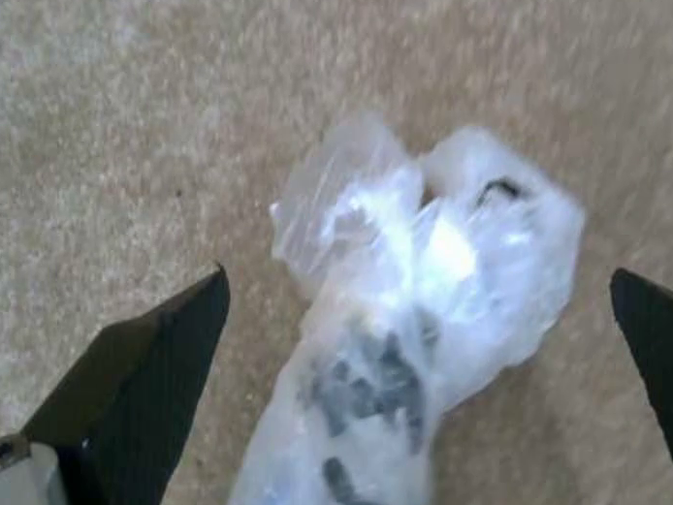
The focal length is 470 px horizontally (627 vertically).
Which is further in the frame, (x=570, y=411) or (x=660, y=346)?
(x=570, y=411)

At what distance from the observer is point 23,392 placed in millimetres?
248

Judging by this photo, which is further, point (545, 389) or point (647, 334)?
point (545, 389)

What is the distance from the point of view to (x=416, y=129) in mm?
237

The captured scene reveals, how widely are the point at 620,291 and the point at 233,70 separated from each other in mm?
213

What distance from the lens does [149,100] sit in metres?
0.271

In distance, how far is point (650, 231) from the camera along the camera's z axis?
0.204 m

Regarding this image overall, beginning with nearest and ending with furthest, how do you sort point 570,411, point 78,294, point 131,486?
1. point 131,486
2. point 570,411
3. point 78,294

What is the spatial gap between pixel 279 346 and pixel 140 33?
16.1cm

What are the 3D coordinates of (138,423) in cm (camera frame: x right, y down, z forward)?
(-3.5, 2.3, 8.6)

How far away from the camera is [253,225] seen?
243 mm

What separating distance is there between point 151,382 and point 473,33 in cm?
21.2

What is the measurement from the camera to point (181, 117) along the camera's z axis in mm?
265

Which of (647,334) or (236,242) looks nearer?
(647,334)

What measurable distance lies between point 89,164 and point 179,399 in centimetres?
20.3

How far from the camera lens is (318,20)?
0.860 ft

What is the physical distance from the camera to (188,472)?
0.728ft

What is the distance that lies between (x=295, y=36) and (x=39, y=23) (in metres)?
0.154

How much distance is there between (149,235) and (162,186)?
20 millimetres

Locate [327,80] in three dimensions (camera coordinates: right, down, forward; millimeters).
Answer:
(-4, -67, 253)

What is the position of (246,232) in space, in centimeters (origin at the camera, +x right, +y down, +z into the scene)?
(-4.4, -0.7, 24.3)

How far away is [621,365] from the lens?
0.638ft

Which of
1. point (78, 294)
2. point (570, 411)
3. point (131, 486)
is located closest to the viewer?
point (131, 486)
